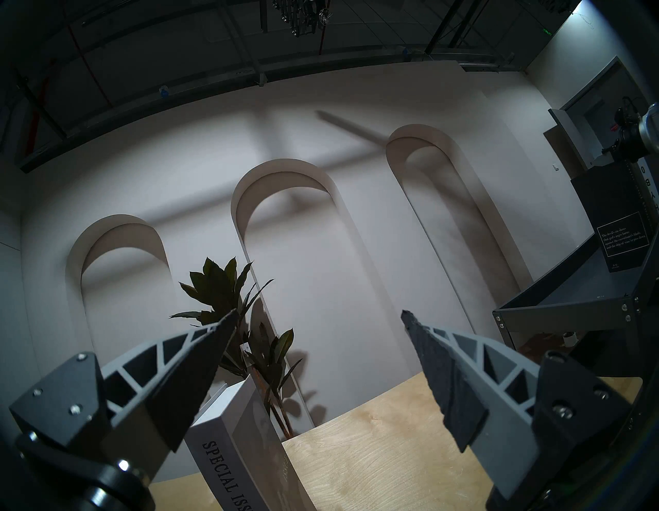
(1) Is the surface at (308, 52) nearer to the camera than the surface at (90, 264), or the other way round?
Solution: The surface at (90, 264) is closest.
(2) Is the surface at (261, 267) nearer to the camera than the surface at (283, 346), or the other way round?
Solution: The surface at (283, 346) is closest.
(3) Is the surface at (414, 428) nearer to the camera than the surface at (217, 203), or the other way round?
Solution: The surface at (414, 428) is closest.
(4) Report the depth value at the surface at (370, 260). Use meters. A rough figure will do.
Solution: The surface at (370, 260) sits about 1.8 m away.
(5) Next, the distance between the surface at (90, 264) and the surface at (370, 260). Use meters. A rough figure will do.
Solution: roughly 2.1 m
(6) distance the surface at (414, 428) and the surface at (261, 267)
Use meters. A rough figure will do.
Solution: Close to 1.5 m.
